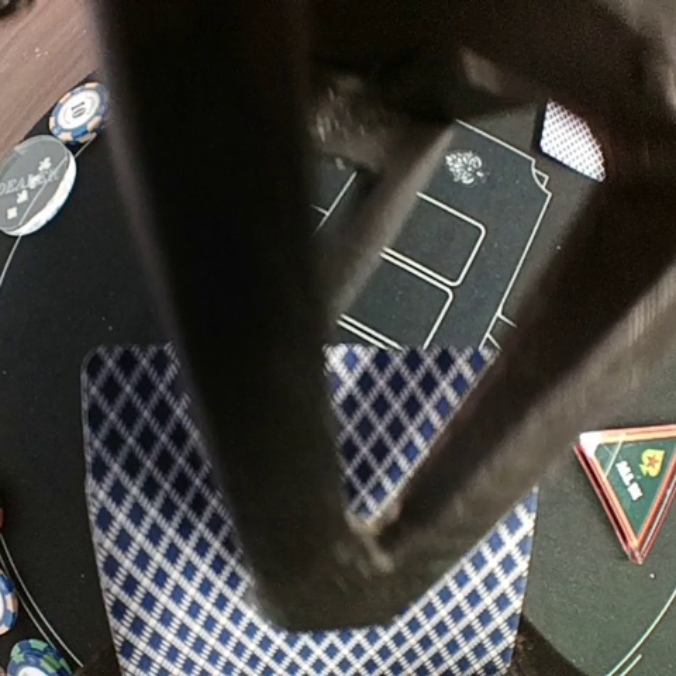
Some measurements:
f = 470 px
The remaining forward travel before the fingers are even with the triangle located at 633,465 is 0.077 m.
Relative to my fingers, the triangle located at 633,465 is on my right.
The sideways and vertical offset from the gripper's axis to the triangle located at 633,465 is 0.133 m right and 0.030 m down.
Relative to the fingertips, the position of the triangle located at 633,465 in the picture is higher.
